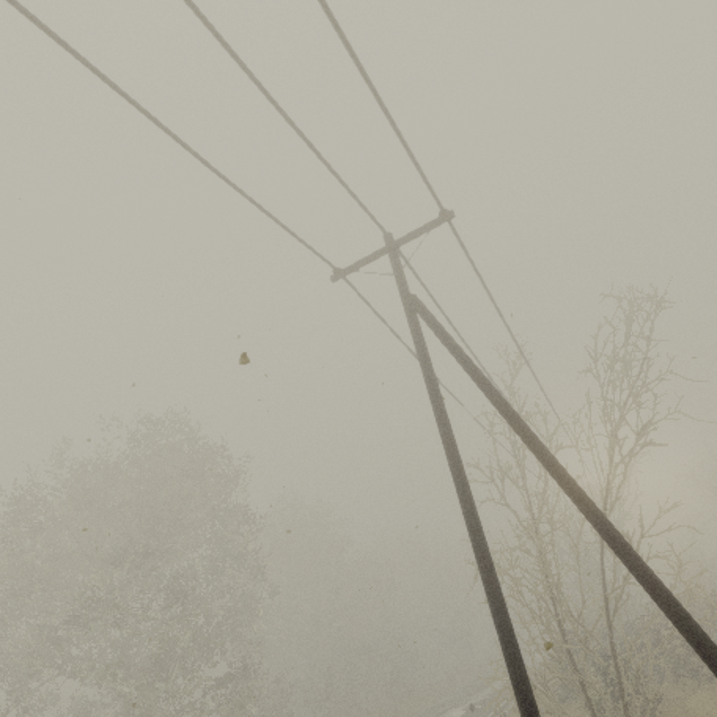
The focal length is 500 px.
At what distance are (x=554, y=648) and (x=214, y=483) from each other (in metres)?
19.0

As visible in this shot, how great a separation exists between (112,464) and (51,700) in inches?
462

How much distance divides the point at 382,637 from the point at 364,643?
5263mm

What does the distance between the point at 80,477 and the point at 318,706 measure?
2535 cm

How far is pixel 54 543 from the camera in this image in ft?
81.1

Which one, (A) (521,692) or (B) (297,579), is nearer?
(A) (521,692)

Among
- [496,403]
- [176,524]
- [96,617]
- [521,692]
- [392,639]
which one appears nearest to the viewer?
[521,692]

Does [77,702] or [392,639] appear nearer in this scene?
[77,702]

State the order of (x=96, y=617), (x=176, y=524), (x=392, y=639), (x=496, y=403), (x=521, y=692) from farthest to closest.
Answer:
(x=392, y=639)
(x=176, y=524)
(x=96, y=617)
(x=496, y=403)
(x=521, y=692)

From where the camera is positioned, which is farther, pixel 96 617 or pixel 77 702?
pixel 77 702

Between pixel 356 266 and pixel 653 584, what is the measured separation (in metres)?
7.85

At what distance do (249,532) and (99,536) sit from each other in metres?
7.13

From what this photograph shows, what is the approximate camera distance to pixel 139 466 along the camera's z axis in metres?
25.9

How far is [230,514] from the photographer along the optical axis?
26.5 m
